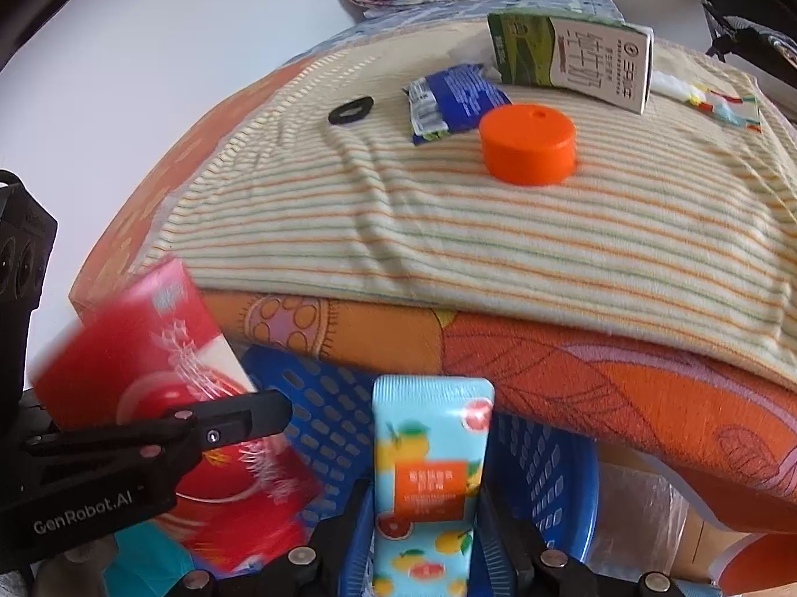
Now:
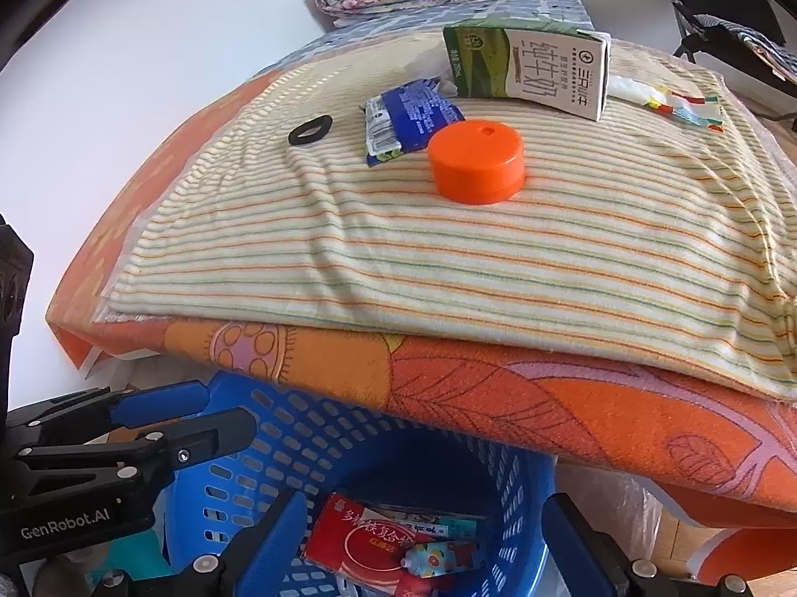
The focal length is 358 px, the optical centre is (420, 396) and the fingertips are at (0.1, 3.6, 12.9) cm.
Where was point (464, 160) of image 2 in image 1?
[516, 141]
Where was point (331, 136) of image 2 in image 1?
[372, 117]
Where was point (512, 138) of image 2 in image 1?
[564, 122]
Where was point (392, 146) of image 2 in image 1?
[438, 126]
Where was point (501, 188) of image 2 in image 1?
[553, 171]
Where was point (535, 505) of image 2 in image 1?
[581, 494]
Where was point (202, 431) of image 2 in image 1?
[235, 412]
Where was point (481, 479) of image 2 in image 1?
[511, 472]
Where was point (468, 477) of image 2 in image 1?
[496, 468]
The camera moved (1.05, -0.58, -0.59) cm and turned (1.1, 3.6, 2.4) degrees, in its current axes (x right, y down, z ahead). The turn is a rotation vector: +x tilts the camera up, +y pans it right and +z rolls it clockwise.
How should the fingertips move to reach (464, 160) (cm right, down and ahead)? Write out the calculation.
Match in image 1: (516, 141)
Lens distortion: too large to triangulate
Depth ≈ 13.2 cm
Right of the camera ≈ 1.9 cm
Down from the camera ≈ -10.4 cm
From the fingertips = (right, down, depth) - fingertips = (1.9, -10.4, 13.2) - (0.1, 3.6, 12.9) = (1.8, -14.0, 0.3) cm
Between the fingers? no
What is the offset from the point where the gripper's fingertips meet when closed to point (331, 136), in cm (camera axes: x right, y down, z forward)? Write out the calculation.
Match in image 1: (372, 117)
Lens distortion: too large to triangulate
Depth ≈ 20.7 cm
Right of the camera ≈ -6.6 cm
Down from the camera ≈ -19.2 cm
From the fingertips = (right, down, depth) - fingertips = (-6.6, -19.2, 20.7) - (0.1, 3.6, 12.9) = (-6.7, -22.8, 7.8) cm
Between the fingers? no
